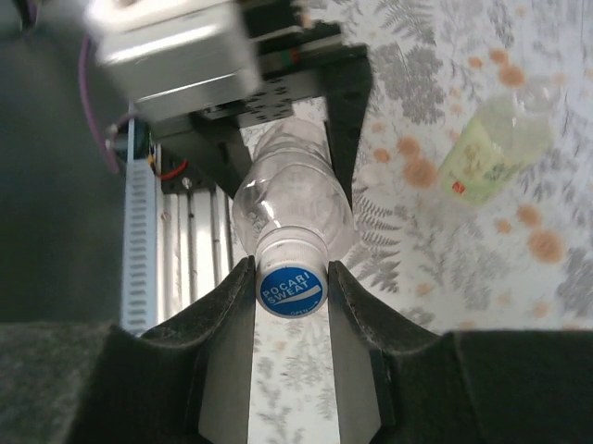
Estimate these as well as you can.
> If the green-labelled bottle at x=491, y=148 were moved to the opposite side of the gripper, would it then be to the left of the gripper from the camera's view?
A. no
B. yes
B
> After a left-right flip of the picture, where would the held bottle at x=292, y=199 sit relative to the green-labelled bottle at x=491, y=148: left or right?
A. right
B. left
A
